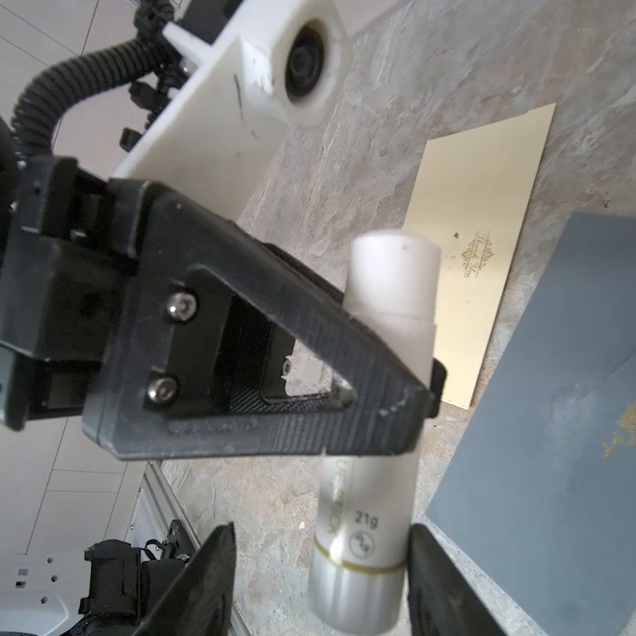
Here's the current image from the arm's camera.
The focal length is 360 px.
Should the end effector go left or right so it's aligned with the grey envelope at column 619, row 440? Right
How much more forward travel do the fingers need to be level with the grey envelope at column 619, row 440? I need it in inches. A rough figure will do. Approx. 3 inches
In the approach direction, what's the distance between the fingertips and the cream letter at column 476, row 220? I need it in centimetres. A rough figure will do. Approx. 24 centimetres
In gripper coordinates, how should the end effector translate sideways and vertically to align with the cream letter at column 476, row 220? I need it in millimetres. Right by 137 millimetres, up by 40 millimetres
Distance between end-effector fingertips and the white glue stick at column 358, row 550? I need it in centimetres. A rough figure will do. Approx. 2 centimetres
